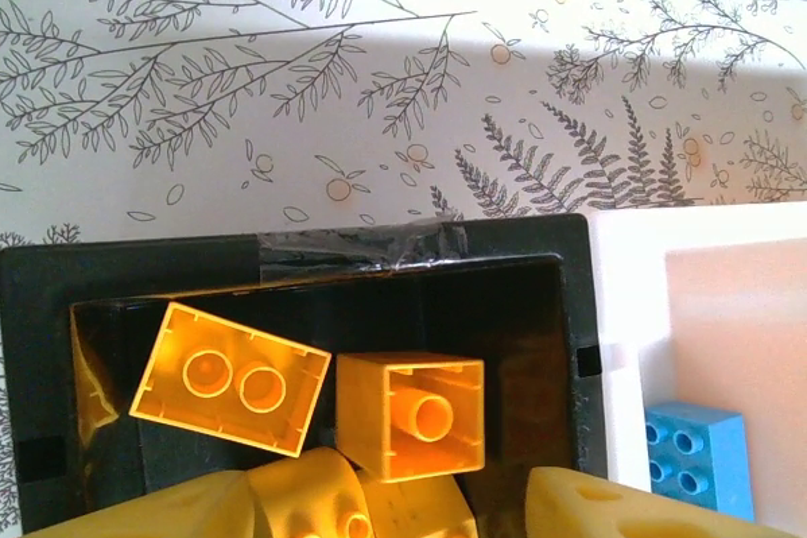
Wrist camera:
<question>To put the black container seen at (x=497, y=291) at the orange-yellow lego seen at (x=224, y=379), which way in the frame must it move? Answer with up or down.</question>
<answer>Down.</answer>
<question>Would moving right or moving left take the gripper toward the black container seen at (x=497, y=291)?</question>
<answer>Right.</answer>
<question>Can you tell me whether moving the gripper 3 centimetres forward would bring its fingertips beyond the orange-yellow lego seen at (x=224, y=379)? Answer yes or no.</question>
<answer>No.</answer>
<question>Is the orange-yellow lego seen at (x=224, y=379) to the left or right of the black container seen at (x=497, y=291) in the image?</question>
<answer>Left.</answer>
